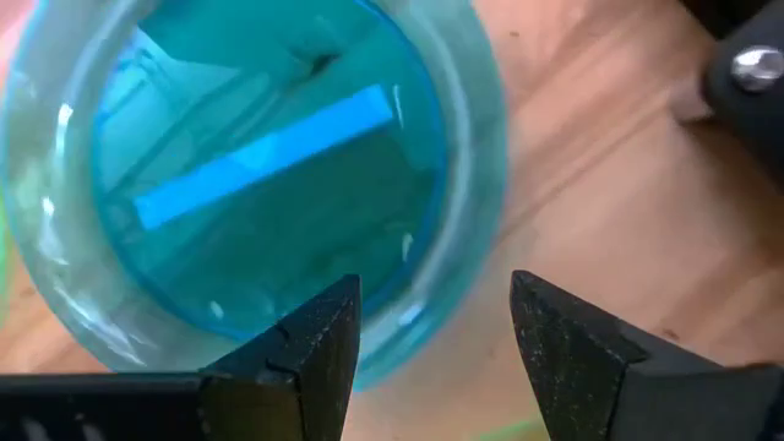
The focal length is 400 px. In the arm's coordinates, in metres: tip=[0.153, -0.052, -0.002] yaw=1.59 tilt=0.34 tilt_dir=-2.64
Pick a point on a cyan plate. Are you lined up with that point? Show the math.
Cyan plate: pixel (306, 233)
Where the gripper would land: (443, 276)
Error right in the image ≈ -0.045 m
Error up in the image ≈ 0.014 m
Image right, in the arm's axes = (cos(yaw), sin(yaw)) = (cos(1.59), sin(1.59)) = (-0.019, 1.000)
Image up, in the arm's axes = (-sin(yaw), cos(yaw)) = (-1.000, -0.019)
Move = error right × image right + error up × image up = -0.045 × (-0.019, 1.000) + 0.014 × (-1.000, -0.019) = (-0.013, -0.045) m
Target = tip + move = (0.153, -0.052) + (-0.013, -0.045) = (0.140, -0.097) m
Distance to move = √((-0.013)² + (-0.045)²) = 0.047 m
Lined up (within 0.02 m)? 0.047 ≥ 0.02, so no
